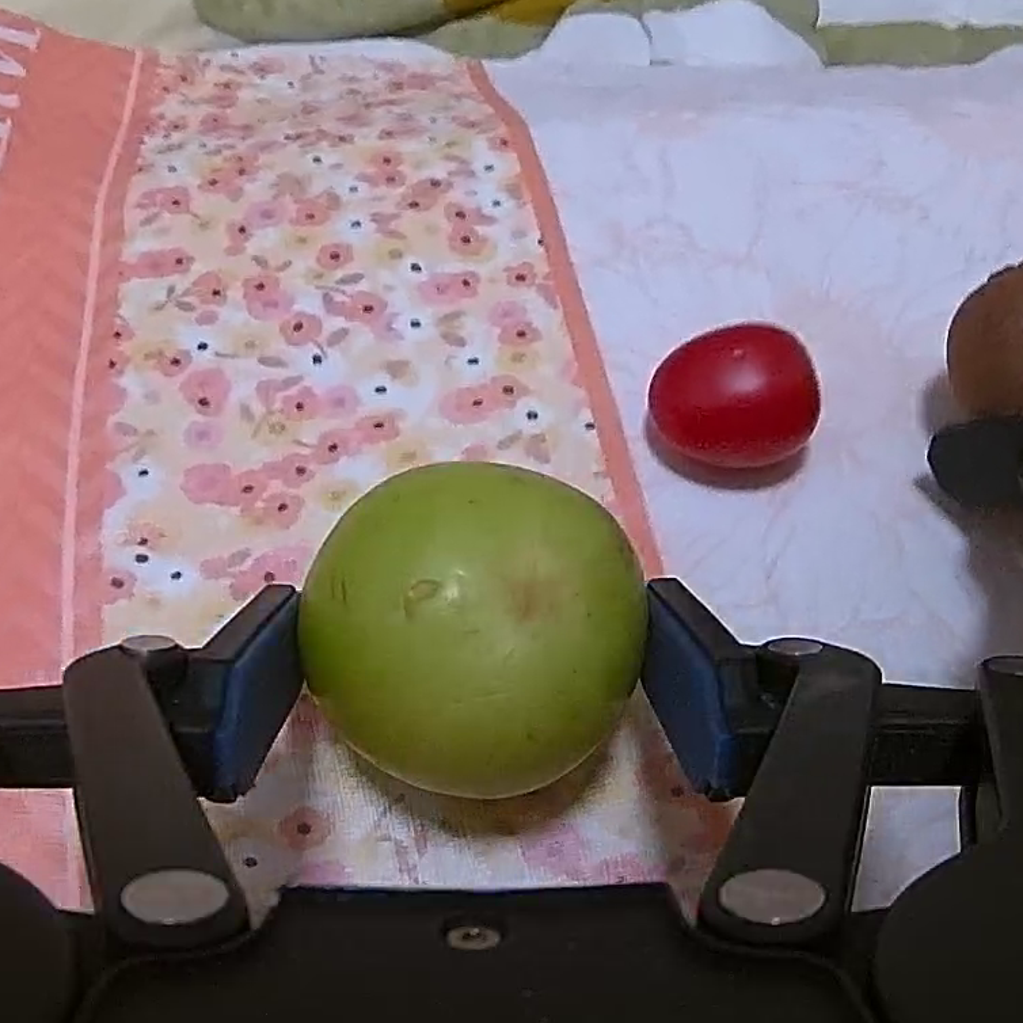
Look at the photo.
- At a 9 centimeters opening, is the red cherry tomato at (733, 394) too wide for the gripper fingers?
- no
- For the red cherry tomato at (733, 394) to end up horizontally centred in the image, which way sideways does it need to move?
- left
